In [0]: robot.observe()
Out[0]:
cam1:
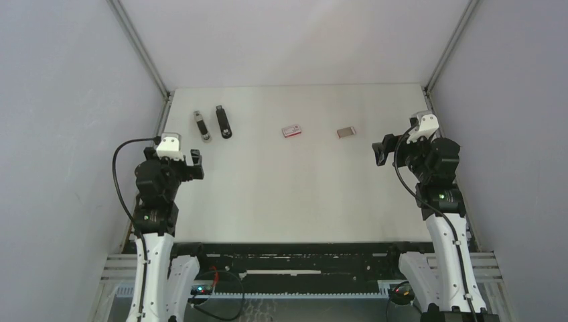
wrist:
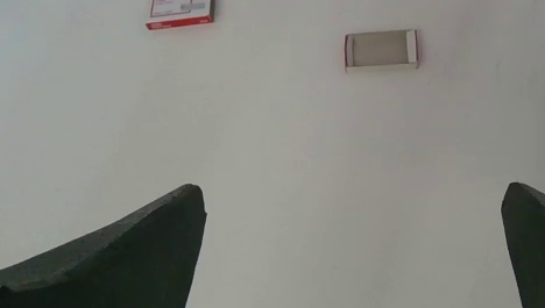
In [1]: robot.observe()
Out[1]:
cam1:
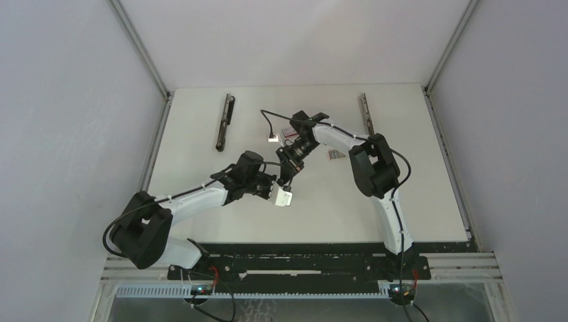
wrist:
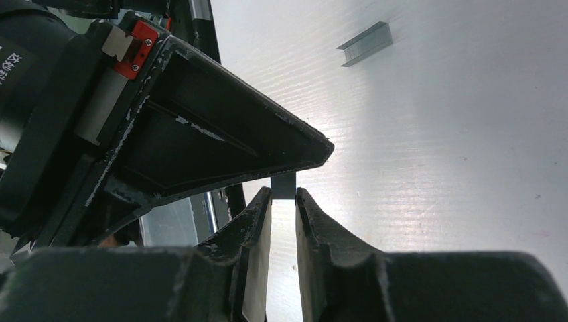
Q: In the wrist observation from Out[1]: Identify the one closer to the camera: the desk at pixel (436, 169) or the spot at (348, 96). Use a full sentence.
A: Of the desk at pixel (436, 169) and the spot at (348, 96), nearest the camera position is the desk at pixel (436, 169).
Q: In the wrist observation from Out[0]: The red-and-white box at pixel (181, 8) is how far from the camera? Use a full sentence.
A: Relative to the camera, the red-and-white box at pixel (181, 8) sits at a depth of 526 millimetres.
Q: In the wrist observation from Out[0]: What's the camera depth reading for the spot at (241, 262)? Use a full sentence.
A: The z-distance from the camera to the spot at (241, 262) is 415 millimetres.
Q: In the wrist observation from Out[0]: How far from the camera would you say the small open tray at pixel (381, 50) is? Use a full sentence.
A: Seen from the camera, the small open tray at pixel (381, 50) lies at a depth of 458 millimetres.
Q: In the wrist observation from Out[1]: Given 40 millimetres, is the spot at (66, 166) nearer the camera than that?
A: no
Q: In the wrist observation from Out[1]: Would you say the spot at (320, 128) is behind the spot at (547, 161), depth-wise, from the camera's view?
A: yes
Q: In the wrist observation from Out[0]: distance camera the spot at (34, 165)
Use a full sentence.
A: As far as I can tell, the spot at (34, 165) is 506 millimetres from the camera.
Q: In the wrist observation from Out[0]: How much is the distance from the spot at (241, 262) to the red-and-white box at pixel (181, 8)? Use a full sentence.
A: distance from the spot at (241, 262) to the red-and-white box at pixel (181, 8) is roughly 268 millimetres
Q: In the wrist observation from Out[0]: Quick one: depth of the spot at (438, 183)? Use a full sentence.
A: The distance from the camera to the spot at (438, 183) is 397 millimetres.
